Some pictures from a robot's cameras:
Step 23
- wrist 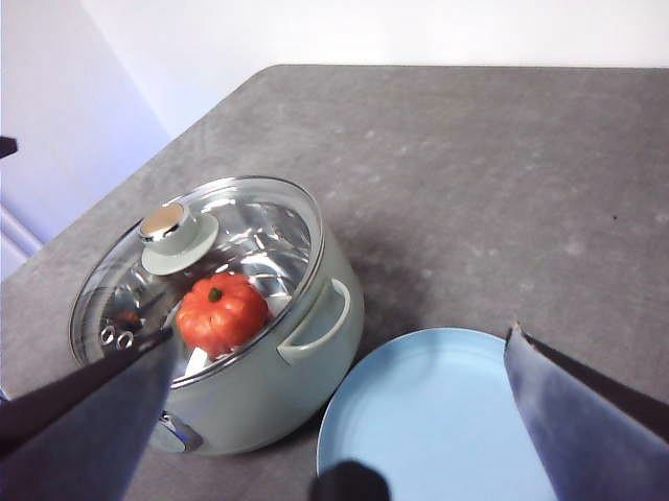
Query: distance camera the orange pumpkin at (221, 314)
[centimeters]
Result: 41.5 cm.
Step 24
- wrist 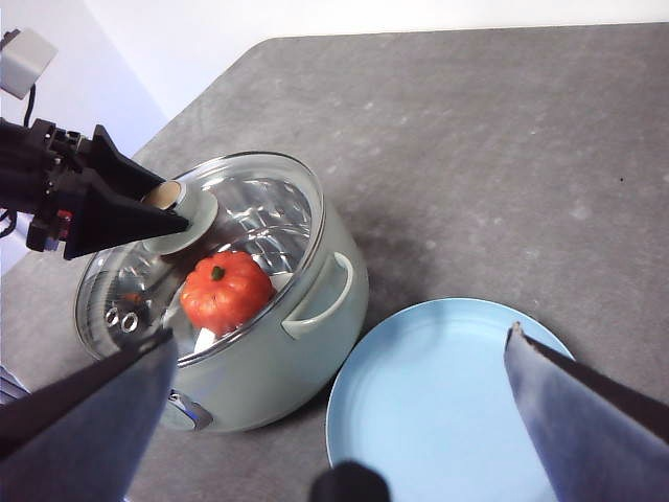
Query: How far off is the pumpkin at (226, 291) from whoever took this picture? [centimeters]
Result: 41.3 cm.
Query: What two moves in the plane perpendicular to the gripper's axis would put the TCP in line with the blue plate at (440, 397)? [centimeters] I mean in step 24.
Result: Right by 8.1 cm and down by 18.4 cm.
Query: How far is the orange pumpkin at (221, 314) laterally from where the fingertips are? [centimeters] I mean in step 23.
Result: Left by 10.7 cm.
